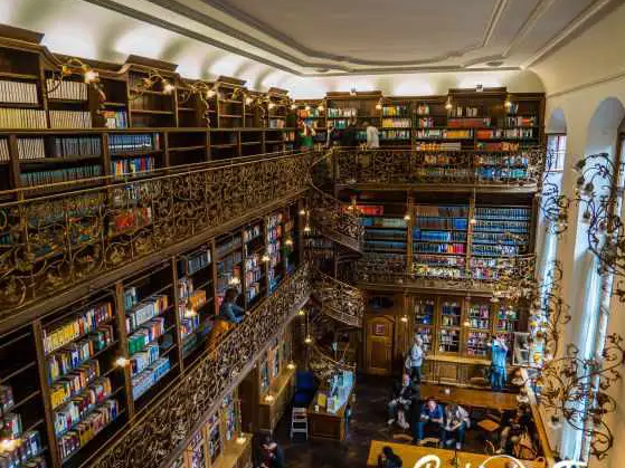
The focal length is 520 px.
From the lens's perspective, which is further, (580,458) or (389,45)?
(389,45)

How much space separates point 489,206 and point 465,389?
422cm

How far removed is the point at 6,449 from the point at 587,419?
18.7 feet

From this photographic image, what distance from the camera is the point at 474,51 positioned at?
9.28 m

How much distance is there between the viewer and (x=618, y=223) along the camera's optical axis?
5.37 m

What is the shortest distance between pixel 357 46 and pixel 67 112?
501cm

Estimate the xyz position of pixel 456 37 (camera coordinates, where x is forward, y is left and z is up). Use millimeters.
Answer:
(7940, -2181, 2980)

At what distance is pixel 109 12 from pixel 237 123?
182 inches

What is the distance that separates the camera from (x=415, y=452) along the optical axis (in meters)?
8.47

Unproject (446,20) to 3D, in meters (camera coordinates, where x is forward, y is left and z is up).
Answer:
(6.73, -1.72, 2.74)

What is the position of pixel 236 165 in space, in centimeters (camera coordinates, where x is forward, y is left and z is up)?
(701, 104, 93)

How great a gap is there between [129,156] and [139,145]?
10.3 inches

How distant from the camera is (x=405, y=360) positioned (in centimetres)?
1201

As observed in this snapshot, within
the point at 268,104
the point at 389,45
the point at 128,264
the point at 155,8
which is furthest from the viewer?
the point at 268,104

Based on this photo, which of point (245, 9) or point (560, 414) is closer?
point (245, 9)

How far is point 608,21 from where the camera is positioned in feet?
18.5

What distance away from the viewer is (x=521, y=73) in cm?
1193

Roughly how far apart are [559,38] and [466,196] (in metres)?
5.15

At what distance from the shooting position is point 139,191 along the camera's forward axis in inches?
197

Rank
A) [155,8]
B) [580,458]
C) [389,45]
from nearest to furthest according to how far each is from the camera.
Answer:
[155,8]
[580,458]
[389,45]

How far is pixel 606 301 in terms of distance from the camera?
21.8ft

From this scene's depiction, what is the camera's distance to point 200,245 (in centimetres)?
669
